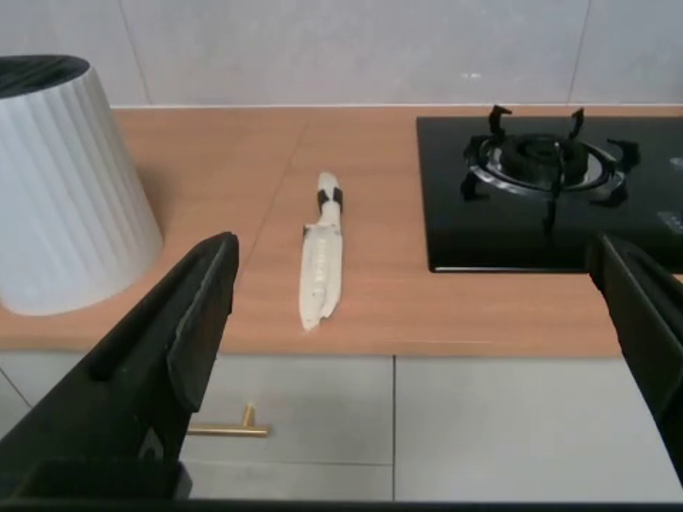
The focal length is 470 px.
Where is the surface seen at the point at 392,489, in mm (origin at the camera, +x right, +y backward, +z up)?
(67, -609, -309)

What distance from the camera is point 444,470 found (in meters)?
0.56

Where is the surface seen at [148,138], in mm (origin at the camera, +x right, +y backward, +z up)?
(-303, -760, 185)

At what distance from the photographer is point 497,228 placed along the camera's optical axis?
0.51 meters

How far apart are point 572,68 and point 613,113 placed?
10.3cm

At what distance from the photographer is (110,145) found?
0.44 metres

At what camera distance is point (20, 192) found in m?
0.38

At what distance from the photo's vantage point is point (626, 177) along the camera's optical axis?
56.6 cm

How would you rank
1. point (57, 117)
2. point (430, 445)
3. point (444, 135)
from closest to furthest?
point (57, 117)
point (430, 445)
point (444, 135)

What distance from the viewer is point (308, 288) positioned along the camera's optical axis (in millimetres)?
439

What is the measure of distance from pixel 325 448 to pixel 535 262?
30.9 centimetres

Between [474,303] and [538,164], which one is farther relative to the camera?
[538,164]

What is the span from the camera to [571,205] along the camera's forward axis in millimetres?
529

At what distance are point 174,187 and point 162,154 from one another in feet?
0.35

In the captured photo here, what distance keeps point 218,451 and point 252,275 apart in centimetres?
22.1

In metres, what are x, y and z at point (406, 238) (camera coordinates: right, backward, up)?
(0.071, -0.507, 0.019)

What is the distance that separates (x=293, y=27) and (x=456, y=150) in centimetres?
35.4

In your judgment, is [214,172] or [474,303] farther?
[214,172]

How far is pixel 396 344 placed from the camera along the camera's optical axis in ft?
1.29

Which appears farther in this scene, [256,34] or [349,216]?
[256,34]

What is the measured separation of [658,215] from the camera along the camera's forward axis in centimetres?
50.4

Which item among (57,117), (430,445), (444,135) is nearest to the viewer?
(57,117)

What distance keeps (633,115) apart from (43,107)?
81.5 centimetres
